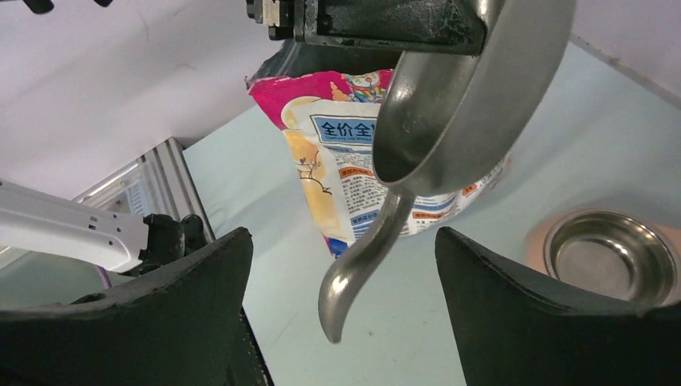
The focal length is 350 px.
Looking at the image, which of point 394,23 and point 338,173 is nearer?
point 394,23

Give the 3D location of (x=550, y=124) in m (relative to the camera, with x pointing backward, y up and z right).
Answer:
(-0.539, 0.109, 0.326)

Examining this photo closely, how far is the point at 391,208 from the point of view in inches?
6.25

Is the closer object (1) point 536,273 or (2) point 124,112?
(1) point 536,273

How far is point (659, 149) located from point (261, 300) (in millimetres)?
616

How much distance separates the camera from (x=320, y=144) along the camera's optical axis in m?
0.35

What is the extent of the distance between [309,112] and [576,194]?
405 mm

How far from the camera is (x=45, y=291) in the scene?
2.087 ft

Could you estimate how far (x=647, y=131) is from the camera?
1.635 ft

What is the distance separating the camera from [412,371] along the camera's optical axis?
438 mm

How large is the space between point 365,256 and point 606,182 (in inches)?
18.97

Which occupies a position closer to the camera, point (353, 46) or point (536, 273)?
point (536, 273)

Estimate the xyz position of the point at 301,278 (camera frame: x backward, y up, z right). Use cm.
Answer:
(-52.7, -13.0, -6.4)

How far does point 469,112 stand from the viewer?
11.3cm

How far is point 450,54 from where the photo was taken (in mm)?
173

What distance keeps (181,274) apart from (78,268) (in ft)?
2.37

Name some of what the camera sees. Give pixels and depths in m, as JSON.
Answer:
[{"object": "bag", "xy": [353, 177], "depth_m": 0.390}]

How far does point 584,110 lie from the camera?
53.6 cm
